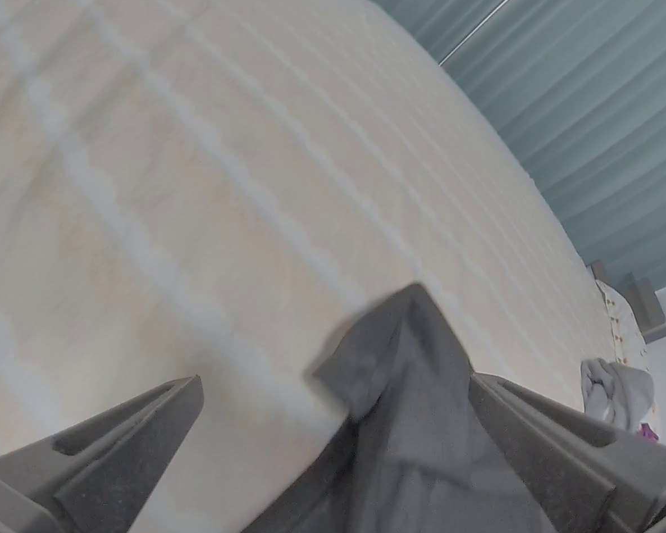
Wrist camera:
Operator: how far is the spot at pixel column 345, row 178 from the spot at pixel column 259, row 414 in real life
Give it in cm.
Robot: Approximately 18.0 cm
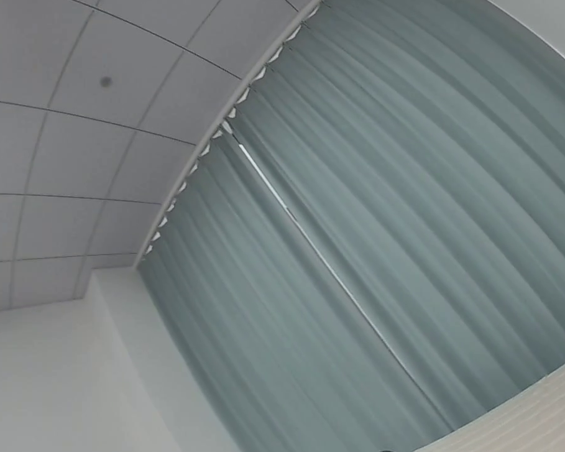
Operator: how far is the spot at pixel column 434, row 147 from the spot at pixel column 304, row 216 in real life
Give it in cm.
Robot: Approximately 84.3 cm
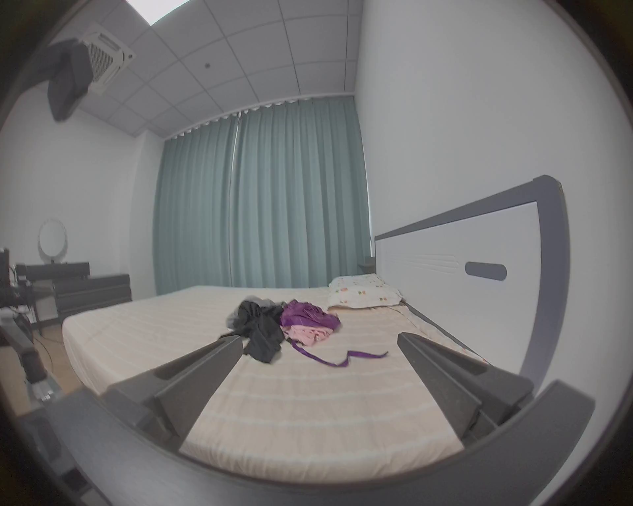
Operator: how far is the spot at pixel column 222, row 219 from the spot at pixel column 380, row 112 in real life
Give it in cm.
Robot: Approximately 206.7 cm
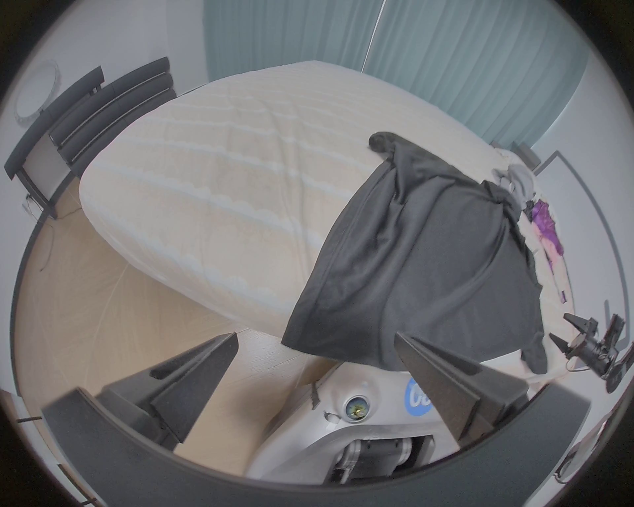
Operator: how far is the spot at pixel column 263, row 164 from the spot at pixel column 274, row 207 in real life
Give it in cm.
Robot: Approximately 7.5 cm
